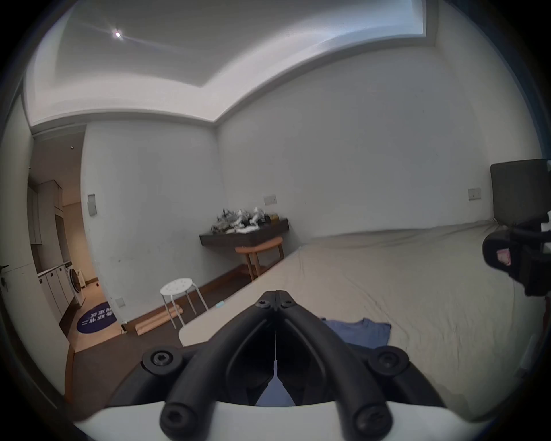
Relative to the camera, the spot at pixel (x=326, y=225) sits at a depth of 160.7 cm.
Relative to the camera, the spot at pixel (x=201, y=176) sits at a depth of 204.1 cm.
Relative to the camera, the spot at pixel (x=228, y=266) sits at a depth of 223.1 cm.
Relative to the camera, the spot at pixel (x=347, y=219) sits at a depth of 147.3 cm.
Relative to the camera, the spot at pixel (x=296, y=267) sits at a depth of 105.9 cm.
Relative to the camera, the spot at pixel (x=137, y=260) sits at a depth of 127.2 cm.
